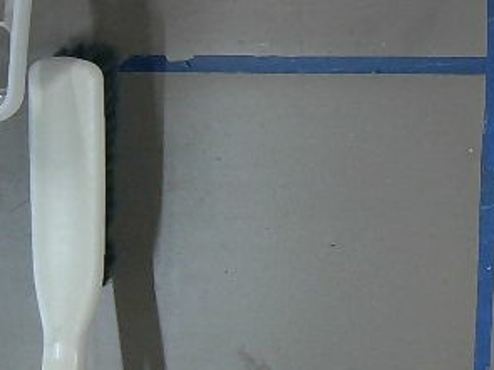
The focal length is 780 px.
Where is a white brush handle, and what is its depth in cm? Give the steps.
Location: (66, 113)
Edge pixels: (36, 290), (99, 290)
Size in the image = 99 - 36 = 63 px
Actual size ≈ 3.3 cm
Distance = focal length × actual size / size in the image = 780 × 3.3 / 63 = 40.9 cm
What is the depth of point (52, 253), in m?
0.414
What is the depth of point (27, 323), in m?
0.486
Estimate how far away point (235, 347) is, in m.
0.486
